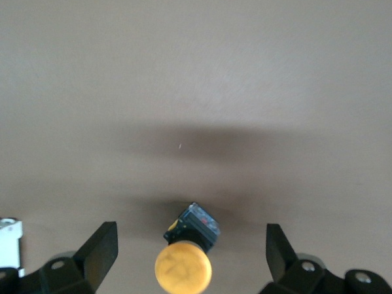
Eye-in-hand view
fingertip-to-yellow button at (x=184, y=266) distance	2.6cm
